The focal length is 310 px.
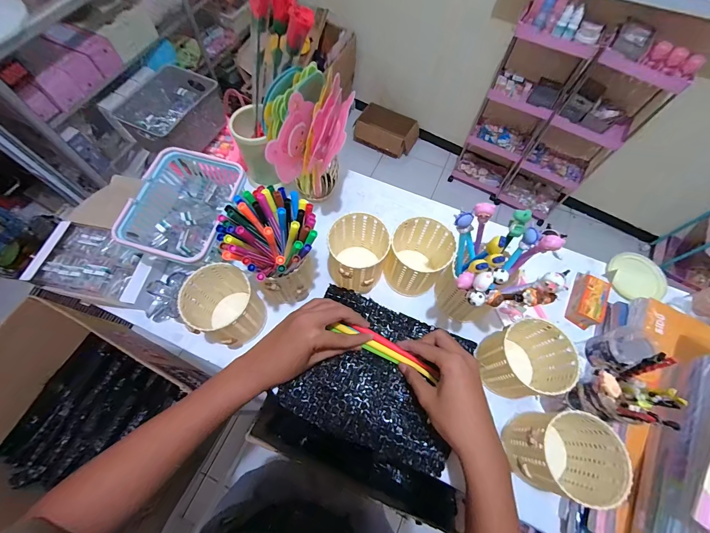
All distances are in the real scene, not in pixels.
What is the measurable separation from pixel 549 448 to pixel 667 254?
1.806m

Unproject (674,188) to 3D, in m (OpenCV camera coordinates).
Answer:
(1.519, -0.370, 1.484)

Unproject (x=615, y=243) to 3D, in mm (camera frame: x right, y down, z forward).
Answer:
(1500, -132, 1800)

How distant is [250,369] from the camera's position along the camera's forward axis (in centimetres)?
38.2

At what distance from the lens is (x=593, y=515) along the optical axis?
13.19 inches

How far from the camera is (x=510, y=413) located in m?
0.428

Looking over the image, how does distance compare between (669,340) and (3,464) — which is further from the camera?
(3,464)

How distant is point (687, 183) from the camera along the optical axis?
1439mm

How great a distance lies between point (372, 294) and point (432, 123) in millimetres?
1728

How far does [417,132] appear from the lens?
6.347ft

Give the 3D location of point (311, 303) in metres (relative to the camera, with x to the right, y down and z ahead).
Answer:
(-0.061, 0.052, 0.438)

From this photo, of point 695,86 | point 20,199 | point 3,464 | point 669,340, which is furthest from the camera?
point 20,199

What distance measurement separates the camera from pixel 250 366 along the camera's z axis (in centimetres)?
38.4

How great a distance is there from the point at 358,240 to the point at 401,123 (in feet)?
5.379

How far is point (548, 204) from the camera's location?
1724 millimetres

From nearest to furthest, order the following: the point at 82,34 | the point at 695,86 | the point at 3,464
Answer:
the point at 3,464 → the point at 82,34 → the point at 695,86

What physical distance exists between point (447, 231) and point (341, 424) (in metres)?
0.292

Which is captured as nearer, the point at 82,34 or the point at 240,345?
the point at 240,345

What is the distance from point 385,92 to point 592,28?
106.6 centimetres

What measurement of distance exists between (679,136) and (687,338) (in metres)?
1.541

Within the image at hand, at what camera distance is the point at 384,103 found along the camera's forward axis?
6.466 ft

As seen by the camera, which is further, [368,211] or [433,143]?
[433,143]

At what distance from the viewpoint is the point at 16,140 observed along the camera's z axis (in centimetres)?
132.0
